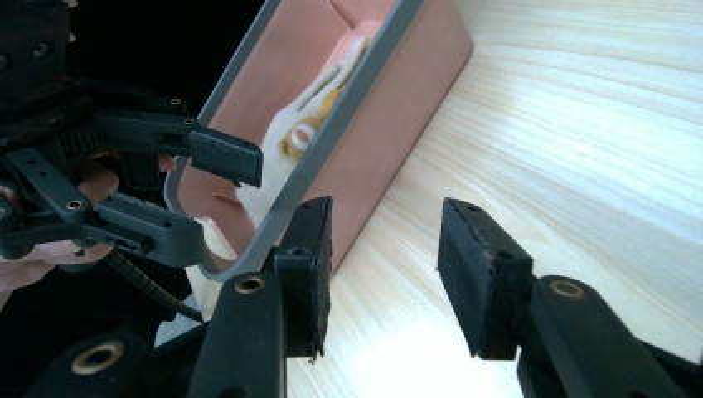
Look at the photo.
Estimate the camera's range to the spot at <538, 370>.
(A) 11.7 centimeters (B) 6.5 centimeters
(B)
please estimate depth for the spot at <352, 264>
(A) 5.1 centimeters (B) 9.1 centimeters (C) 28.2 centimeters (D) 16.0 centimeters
(C)
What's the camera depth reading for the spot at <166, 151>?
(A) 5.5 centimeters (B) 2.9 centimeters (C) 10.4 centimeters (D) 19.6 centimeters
(D)
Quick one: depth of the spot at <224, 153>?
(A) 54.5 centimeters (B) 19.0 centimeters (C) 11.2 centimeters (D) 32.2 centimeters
(B)
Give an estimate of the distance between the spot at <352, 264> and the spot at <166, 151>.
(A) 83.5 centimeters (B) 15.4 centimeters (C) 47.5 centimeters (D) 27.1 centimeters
(B)
